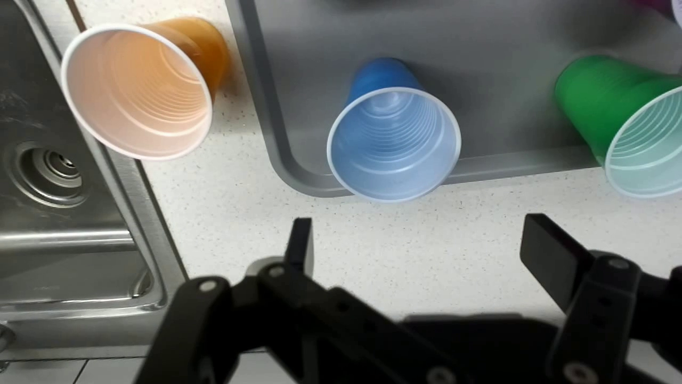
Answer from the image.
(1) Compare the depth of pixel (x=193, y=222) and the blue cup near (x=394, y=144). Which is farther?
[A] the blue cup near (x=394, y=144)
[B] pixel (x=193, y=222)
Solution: [B]
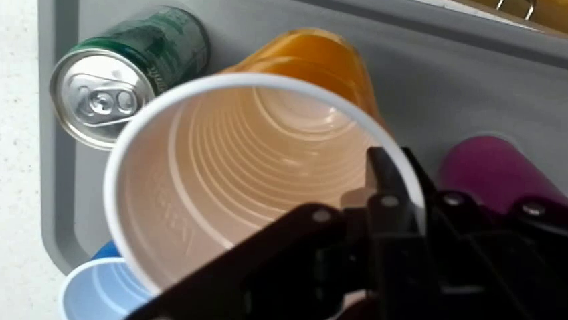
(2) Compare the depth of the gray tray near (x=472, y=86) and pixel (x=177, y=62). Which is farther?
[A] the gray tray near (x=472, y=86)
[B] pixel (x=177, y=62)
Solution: [A]
